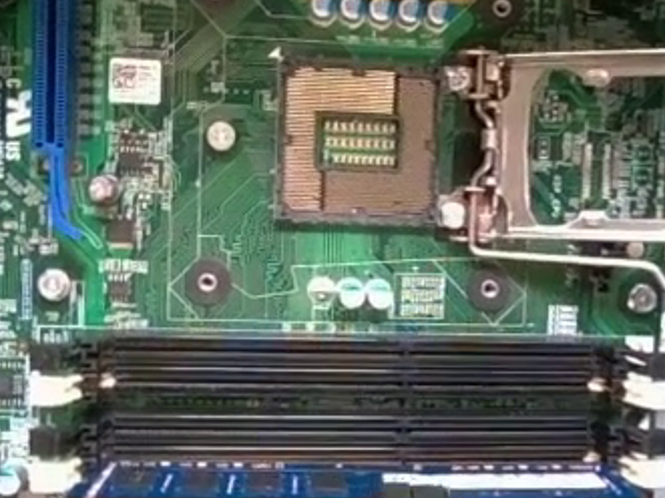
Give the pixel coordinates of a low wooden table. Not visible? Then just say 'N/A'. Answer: N/A
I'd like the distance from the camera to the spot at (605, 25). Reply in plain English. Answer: Depth: 0.213 meters.
